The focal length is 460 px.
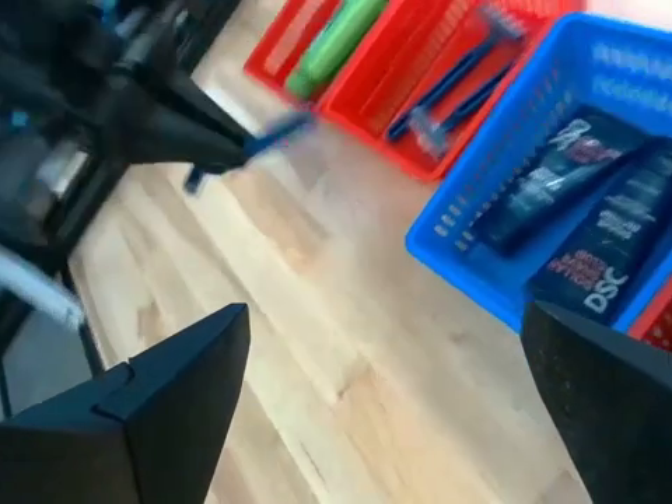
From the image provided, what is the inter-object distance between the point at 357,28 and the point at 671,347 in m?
0.288

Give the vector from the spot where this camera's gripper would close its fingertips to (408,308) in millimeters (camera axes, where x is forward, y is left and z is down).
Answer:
(191, -33, 19)

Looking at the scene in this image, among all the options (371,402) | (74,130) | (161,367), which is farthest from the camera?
(371,402)

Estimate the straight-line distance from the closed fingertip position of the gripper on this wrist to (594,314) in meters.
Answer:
0.165

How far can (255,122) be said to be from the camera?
0.453 m

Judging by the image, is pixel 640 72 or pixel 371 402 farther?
pixel 371 402

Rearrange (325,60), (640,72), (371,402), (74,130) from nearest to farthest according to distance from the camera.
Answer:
(640,72) → (74,130) → (371,402) → (325,60)

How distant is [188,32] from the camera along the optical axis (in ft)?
1.750

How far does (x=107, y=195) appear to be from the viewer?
57.9cm

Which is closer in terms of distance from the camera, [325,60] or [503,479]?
[503,479]

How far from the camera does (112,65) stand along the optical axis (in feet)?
0.808

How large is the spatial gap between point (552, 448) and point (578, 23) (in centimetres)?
21.7

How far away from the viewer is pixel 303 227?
0.377 m

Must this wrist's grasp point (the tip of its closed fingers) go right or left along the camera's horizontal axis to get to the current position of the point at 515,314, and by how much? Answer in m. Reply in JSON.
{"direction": "right", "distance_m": 0.067}

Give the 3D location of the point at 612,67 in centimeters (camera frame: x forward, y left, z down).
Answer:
(23.2, -14.6, -9.7)

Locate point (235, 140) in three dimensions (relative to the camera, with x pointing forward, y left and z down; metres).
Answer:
(0.282, 0.061, -0.068)

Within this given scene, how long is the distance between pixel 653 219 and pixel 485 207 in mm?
84

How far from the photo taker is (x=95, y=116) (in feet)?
0.791

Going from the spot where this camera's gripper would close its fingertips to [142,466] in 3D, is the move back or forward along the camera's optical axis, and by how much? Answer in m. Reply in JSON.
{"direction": "back", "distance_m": 0.046}

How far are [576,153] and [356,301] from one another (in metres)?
0.168

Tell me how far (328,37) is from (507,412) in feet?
0.944

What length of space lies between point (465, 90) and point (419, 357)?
189mm

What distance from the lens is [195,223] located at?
0.462m

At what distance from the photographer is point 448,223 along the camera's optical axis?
0.258 metres

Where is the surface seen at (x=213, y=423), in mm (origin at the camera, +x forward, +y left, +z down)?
(86, 23, 32)

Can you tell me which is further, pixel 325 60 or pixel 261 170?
pixel 261 170

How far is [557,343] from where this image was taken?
9.0 cm
